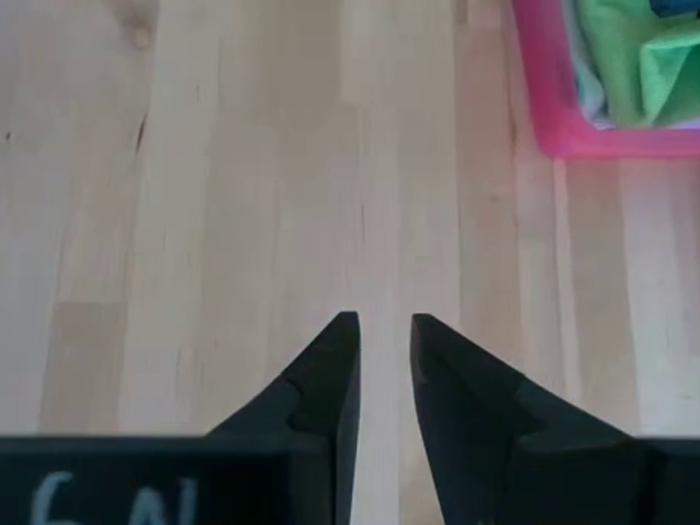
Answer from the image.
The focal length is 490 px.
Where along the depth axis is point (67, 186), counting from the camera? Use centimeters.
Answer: 33.3 centimeters
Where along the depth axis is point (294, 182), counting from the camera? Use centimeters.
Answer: 36.0 centimeters
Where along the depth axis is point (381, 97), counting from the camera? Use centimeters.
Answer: 38.4 centimeters
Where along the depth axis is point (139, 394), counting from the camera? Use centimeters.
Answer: 31.7 centimeters
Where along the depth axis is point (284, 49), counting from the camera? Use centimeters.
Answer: 37.8 centimeters
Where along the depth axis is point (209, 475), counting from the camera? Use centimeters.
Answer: 3.3 centimeters
